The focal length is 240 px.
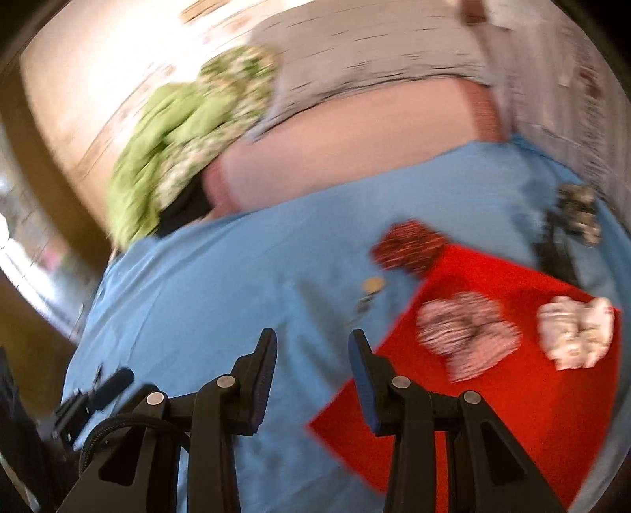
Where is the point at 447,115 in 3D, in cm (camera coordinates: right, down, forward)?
(30.7, -35.5, 39.7)

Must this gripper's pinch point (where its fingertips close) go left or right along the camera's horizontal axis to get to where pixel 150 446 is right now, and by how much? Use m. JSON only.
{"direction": "left", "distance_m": 0.049}

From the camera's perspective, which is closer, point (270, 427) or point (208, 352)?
point (270, 427)

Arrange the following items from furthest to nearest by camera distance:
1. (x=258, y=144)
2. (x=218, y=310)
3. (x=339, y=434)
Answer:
(x=258, y=144) → (x=218, y=310) → (x=339, y=434)

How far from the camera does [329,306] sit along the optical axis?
0.959 ft

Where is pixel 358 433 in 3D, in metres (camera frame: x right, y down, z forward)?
(0.040, 0.138, 0.171)

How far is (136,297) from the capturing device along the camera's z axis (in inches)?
19.68

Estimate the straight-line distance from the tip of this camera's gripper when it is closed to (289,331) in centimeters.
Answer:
16.5

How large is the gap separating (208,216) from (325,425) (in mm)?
666

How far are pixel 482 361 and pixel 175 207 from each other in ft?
2.65

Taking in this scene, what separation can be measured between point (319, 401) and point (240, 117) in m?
0.60

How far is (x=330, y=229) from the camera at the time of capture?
0.40 m

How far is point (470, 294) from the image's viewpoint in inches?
7.61

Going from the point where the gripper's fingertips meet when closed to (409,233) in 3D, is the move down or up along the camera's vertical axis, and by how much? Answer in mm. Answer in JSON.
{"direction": "up", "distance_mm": 84}

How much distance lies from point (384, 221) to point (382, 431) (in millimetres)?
337

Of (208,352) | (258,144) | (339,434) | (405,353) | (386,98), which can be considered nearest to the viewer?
(339,434)

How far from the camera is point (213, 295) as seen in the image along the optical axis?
0.40 m

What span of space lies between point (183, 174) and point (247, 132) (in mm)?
220

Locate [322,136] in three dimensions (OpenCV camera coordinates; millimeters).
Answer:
(25, -303, 481)

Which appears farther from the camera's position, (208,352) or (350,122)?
(350,122)

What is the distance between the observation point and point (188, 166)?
1.809 ft

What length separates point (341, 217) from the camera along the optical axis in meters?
0.41

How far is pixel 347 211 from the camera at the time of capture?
16.53 inches

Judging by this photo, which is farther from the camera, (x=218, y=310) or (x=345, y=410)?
(x=218, y=310)

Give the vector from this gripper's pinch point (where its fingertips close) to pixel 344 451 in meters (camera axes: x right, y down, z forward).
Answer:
(0.027, 0.111, 0.030)

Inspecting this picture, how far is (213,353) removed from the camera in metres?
0.31

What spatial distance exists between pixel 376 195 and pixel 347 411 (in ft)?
1.20
